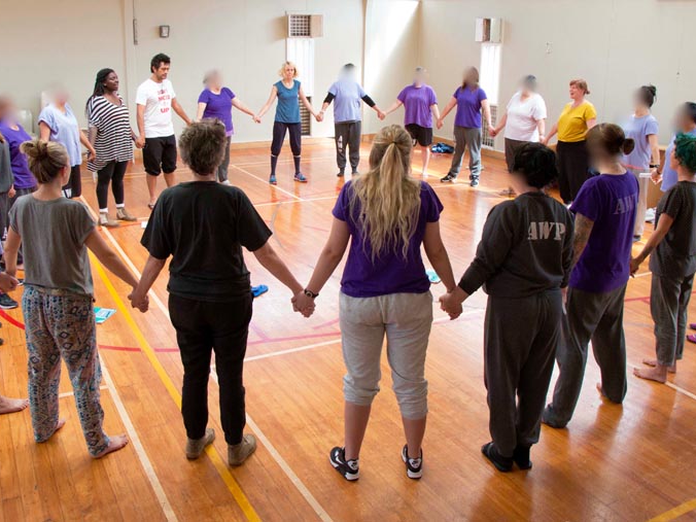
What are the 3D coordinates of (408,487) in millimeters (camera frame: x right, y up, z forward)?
(297, -1116, 3467)

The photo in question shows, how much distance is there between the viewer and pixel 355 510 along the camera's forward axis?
3.29m

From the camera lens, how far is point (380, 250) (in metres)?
3.04

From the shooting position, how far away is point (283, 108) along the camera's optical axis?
1031cm

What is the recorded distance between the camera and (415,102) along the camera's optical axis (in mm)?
10814

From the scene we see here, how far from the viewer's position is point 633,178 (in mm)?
3758

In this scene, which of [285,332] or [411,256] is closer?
[411,256]

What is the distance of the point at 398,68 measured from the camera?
14.8 m

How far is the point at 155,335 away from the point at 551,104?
858 centimetres

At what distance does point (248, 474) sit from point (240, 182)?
7653mm

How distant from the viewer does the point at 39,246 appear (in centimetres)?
331

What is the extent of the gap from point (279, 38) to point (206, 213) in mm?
11266

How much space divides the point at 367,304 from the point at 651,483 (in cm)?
178

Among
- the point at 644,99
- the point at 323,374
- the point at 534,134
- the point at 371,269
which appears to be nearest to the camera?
the point at 371,269

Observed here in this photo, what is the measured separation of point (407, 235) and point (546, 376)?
1048 millimetres

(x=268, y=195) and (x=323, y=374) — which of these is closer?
(x=323, y=374)

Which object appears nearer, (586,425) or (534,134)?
(586,425)

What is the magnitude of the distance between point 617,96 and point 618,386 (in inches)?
289

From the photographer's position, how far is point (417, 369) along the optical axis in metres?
3.21

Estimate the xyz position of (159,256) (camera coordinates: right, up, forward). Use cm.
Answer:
(-87, 2, 323)

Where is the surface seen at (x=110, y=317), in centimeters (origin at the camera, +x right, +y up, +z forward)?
(-190, -45, 562)

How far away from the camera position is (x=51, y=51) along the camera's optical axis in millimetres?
11727

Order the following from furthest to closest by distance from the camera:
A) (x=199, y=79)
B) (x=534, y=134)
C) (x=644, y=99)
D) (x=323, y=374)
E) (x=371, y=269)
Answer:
1. (x=199, y=79)
2. (x=534, y=134)
3. (x=644, y=99)
4. (x=323, y=374)
5. (x=371, y=269)
